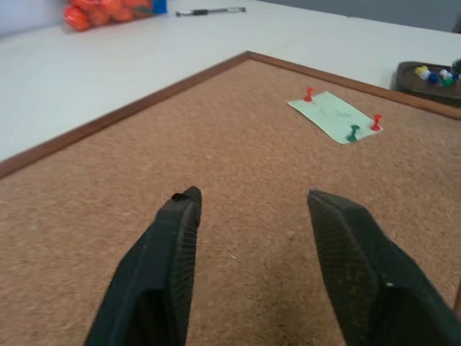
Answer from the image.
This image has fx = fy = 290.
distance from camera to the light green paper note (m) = 0.249
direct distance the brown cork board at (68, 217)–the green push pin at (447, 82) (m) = 0.370
